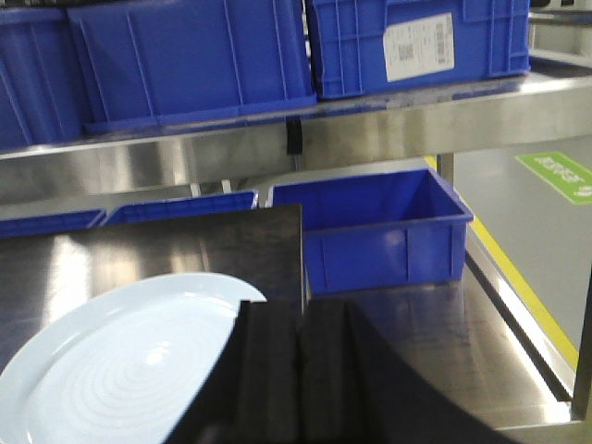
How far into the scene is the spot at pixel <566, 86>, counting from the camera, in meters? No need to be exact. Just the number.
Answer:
0.50
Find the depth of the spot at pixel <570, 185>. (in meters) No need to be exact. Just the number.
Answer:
1.97
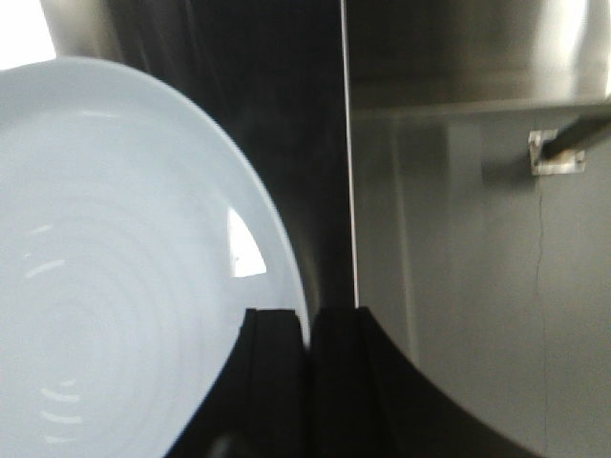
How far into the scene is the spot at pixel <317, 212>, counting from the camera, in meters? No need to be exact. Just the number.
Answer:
0.18
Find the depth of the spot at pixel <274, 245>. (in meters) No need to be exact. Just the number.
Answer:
0.15
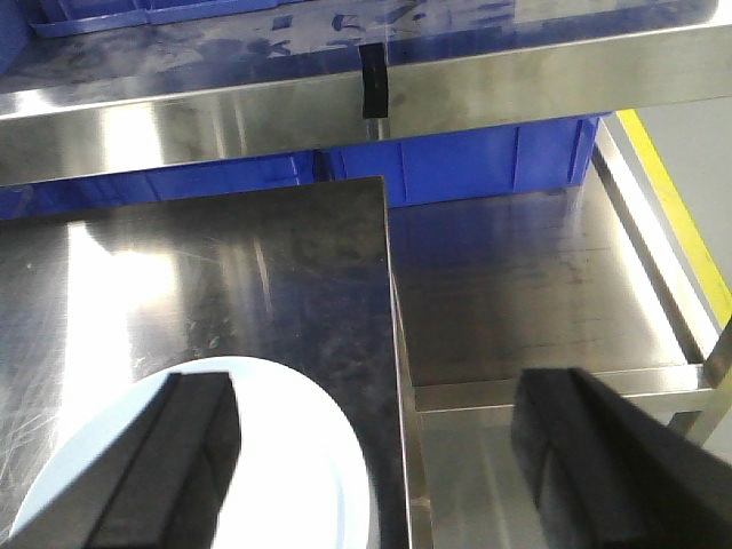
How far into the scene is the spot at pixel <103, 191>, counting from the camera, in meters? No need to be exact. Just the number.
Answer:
0.96
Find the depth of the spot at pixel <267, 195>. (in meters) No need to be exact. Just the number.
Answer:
0.48
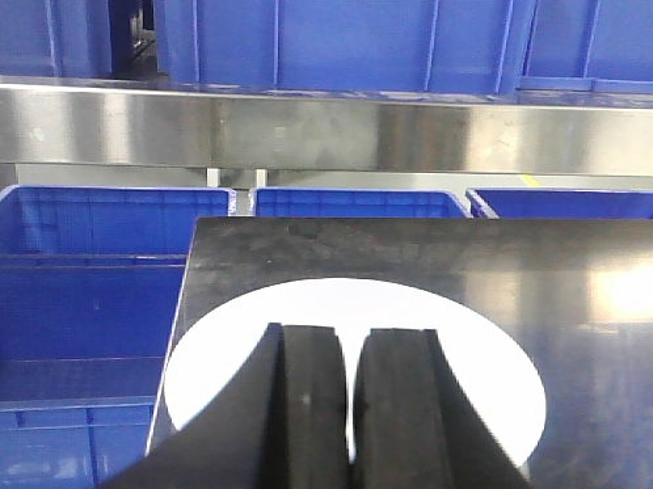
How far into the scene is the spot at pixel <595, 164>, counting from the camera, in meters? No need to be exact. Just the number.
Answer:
0.56
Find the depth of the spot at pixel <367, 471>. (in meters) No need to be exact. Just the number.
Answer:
0.08
